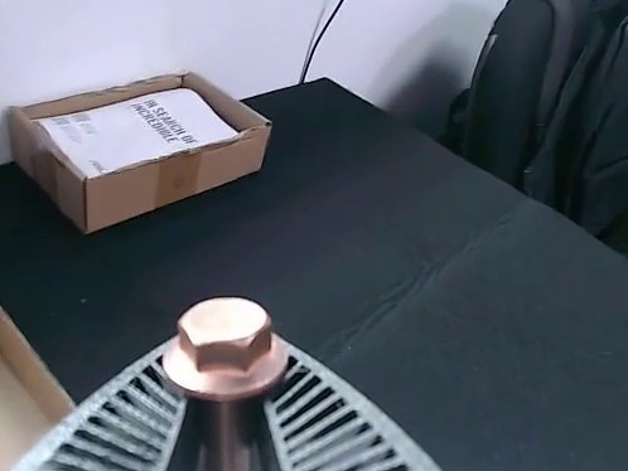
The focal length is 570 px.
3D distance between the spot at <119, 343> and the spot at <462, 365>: 24 centimetres
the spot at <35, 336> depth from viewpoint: 31 centimetres
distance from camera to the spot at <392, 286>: 45 centimetres
